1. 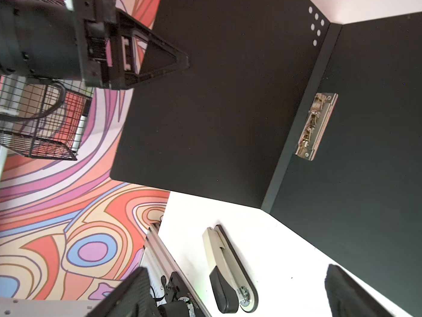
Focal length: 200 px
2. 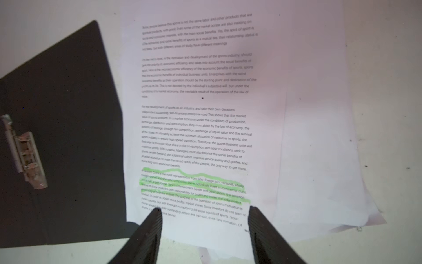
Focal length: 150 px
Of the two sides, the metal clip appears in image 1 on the right.
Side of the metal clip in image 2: left.
